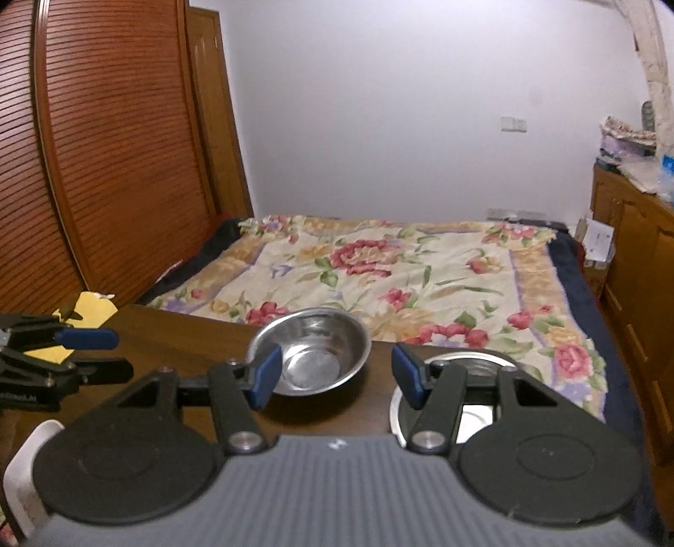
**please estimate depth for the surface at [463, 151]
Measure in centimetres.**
Roughly 165.1 cm.

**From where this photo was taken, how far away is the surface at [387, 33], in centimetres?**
Roughly 140.9 cm.

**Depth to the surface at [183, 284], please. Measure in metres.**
Roughly 0.967 m.

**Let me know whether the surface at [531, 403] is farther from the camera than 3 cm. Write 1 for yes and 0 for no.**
1

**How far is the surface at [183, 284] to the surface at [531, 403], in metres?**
Roughly 1.071 m.

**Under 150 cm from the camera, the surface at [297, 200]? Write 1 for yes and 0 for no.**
0

